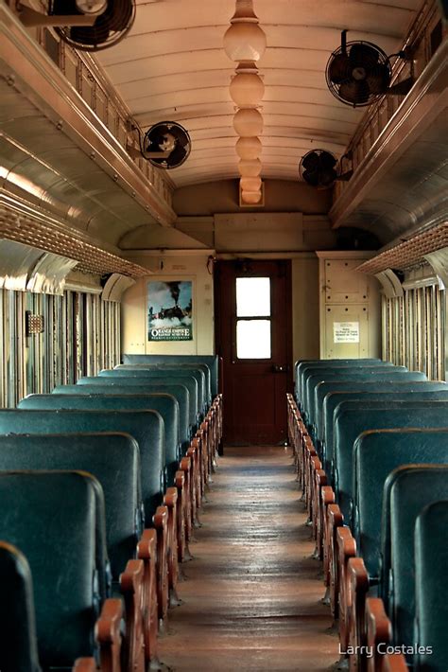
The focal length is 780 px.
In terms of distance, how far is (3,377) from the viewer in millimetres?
6879

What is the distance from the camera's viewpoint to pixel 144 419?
4.43 metres

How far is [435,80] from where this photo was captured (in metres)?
4.97

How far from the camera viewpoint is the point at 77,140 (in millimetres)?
6078

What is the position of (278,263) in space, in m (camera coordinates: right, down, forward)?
(0.95, -1.26, 13.61)

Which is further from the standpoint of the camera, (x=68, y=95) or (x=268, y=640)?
(x=68, y=95)

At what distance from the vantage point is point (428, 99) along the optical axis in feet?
17.5

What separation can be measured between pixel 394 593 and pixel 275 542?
369 centimetres

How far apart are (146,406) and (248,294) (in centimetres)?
844

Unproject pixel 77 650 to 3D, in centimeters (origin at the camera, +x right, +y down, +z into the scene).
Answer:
(-52, 111, 277)

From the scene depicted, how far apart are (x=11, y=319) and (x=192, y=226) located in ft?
21.5

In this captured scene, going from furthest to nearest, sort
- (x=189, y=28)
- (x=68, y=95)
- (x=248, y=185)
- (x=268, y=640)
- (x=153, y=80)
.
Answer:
(x=248, y=185) > (x=153, y=80) > (x=189, y=28) > (x=68, y=95) > (x=268, y=640)

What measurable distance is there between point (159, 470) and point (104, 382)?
10.3 ft

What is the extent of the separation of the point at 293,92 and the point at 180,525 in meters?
4.90

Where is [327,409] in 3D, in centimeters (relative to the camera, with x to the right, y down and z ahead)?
(76, 54, 573)

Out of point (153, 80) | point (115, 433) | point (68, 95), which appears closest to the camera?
point (115, 433)

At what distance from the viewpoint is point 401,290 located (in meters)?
11.2

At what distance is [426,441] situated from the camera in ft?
12.6

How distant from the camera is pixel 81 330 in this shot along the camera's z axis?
10.3 meters

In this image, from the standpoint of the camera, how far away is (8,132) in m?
5.60

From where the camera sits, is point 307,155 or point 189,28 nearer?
point 189,28

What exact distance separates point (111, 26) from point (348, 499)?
3.04 metres

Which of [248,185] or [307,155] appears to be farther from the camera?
[248,185]
